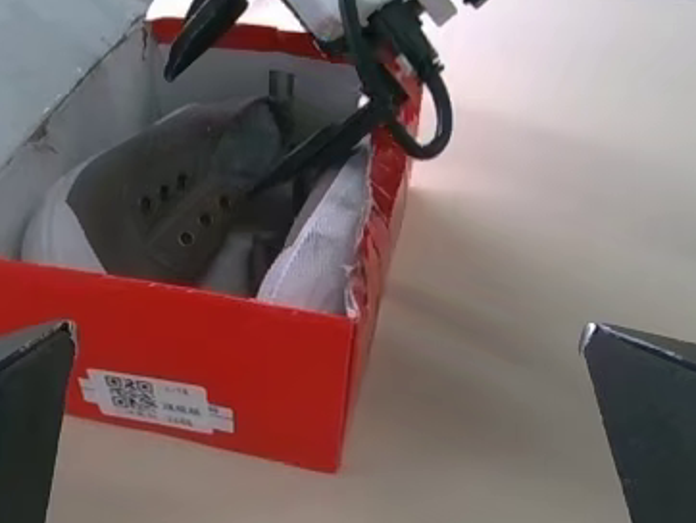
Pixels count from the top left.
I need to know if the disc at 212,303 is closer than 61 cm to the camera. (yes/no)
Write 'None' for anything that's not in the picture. None
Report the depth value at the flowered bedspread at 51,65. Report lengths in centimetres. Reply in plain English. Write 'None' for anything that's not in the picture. None
